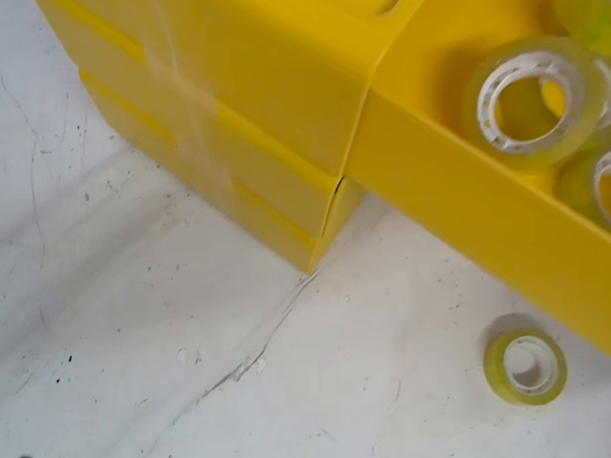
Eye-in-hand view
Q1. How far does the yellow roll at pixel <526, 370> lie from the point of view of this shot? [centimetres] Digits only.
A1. 31.5

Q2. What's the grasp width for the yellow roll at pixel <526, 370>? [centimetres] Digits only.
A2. 5.1

